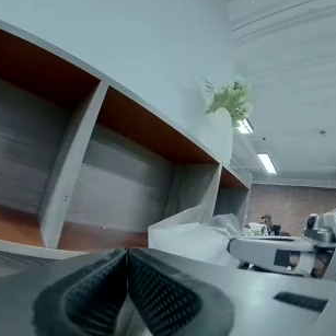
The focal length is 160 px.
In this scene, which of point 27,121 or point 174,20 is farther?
point 174,20

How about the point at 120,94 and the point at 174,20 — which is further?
the point at 174,20

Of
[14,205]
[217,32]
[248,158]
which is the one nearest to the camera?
[14,205]

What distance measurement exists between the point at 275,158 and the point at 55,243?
5044 millimetres

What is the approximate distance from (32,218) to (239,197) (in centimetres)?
59.9

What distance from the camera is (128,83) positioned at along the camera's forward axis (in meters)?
0.36

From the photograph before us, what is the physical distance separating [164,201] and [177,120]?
0.24 meters

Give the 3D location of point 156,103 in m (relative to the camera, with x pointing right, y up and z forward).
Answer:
(-0.027, 0.170, 0.422)

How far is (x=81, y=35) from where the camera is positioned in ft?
0.87

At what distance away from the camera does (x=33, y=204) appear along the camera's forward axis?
21.3 cm

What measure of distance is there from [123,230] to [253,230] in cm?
287.7

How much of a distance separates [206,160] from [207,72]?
1.495 feet

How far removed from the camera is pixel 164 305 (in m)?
0.07

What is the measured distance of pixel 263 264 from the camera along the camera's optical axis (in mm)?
176

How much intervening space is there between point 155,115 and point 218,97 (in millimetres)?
378

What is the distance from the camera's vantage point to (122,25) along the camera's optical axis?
342 mm

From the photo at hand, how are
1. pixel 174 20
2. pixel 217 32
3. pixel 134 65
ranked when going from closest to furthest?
pixel 134 65 → pixel 174 20 → pixel 217 32

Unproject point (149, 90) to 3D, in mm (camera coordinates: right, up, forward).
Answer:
(-42, 202, 406)

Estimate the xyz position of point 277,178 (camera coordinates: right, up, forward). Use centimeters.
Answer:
(341.5, -32.0, 494.9)

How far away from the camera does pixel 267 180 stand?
505.9 cm

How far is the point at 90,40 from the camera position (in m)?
0.28

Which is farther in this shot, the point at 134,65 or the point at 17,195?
the point at 134,65

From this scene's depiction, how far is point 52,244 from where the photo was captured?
0.13m
